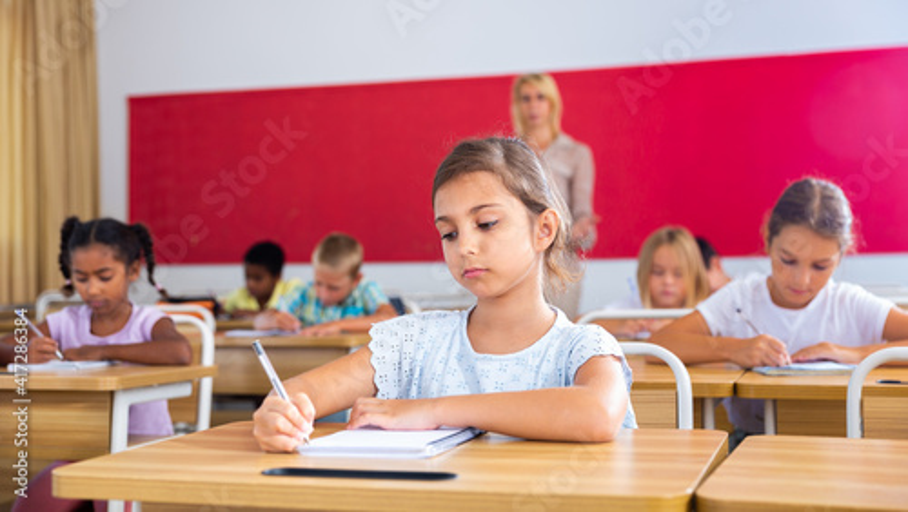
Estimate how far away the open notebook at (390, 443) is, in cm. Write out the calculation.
Edges: (303, 444), (464, 443)
Physical span ≈ 19.0 cm
Span in pixels = sqrt((464 - 303)^2 + (444 - 443)^2) = 161 px
Focal length ≈ 1060 px
Distance from the camera = focal length * physical span / span in pixels = 1060 * 19.0 / 161 = 125.1 cm
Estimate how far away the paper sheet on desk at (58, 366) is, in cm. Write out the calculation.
Edges: (6, 367), (111, 364)
Physical span ≈ 25.7 cm
Span in pixels = sqrt((111 - 6)^2 + (367 - 364)^2) = 105 px
Distance from the camera = focal length * physical span / span in pixels = 1060 * 25.7 / 105 = 259.4 cm
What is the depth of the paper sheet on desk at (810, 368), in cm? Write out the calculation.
Edges: (752, 369), (855, 367)
Physical span ≈ 23.2 cm
Span in pixels = sqrt((855 - 752)^2 + (369 - 367)^2) = 103 px
Distance from the camera = focal length * physical span / span in pixels = 1060 * 23.2 / 103 = 238.8 cm
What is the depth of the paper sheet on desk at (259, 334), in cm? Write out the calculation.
Edges: (223, 334), (296, 334)
Physical span ≈ 26.8 cm
Span in pixels = 296 - 223 = 73 px
Distance from the camera = focal length * physical span / span in pixels = 1060 * 26.8 / 73 = 389.2 cm
